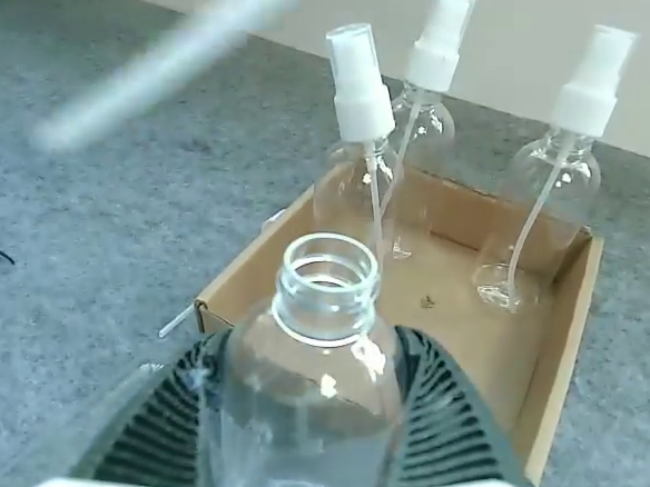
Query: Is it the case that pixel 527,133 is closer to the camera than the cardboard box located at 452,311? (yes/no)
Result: No
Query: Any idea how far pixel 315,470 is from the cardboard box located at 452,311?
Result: 19 centimeters
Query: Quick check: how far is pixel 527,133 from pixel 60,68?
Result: 42 centimeters
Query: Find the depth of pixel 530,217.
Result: 24 centimeters
